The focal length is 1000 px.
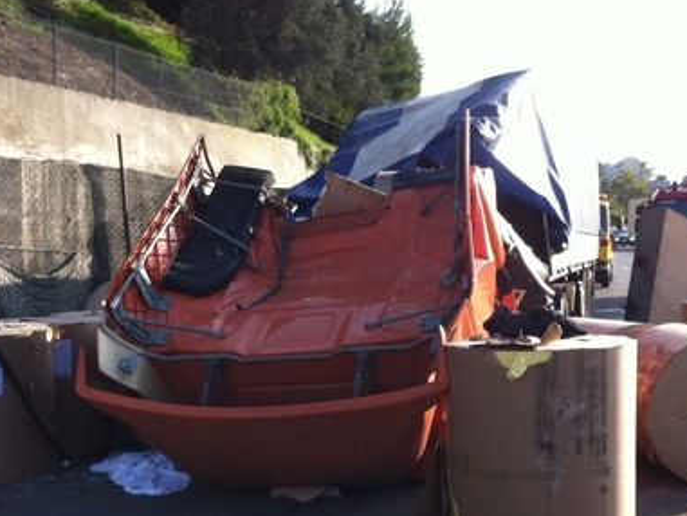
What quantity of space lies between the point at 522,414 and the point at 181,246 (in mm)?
3178

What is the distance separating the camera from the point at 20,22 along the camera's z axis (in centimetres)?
1647

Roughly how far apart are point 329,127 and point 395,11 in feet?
40.3

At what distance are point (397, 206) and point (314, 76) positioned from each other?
66.1 ft

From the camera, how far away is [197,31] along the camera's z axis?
82.8ft

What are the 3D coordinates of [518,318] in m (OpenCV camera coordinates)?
(1.00, 0.34, 5.76)

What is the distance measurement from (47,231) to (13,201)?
68 cm

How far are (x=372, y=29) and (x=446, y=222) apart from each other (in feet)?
106

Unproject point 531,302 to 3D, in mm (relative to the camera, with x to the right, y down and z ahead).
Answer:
(1318, 311, 7115)

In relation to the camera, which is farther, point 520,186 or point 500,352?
point 520,186

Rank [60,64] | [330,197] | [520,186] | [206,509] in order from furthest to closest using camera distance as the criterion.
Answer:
[60,64]
[520,186]
[330,197]
[206,509]

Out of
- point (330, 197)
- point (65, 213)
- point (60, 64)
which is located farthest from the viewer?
point (60, 64)

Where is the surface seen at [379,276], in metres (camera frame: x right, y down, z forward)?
(0.23, 0.12, 6.57)

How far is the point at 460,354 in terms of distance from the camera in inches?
202

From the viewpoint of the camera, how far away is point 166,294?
681 cm

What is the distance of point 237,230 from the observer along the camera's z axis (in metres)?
7.29

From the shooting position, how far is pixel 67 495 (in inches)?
252

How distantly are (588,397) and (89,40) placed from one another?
1292 centimetres

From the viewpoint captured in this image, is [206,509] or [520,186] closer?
[206,509]

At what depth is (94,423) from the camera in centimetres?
732

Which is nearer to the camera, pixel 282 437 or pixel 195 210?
pixel 282 437

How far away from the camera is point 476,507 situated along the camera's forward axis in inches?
201

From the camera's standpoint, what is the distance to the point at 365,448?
5695 mm
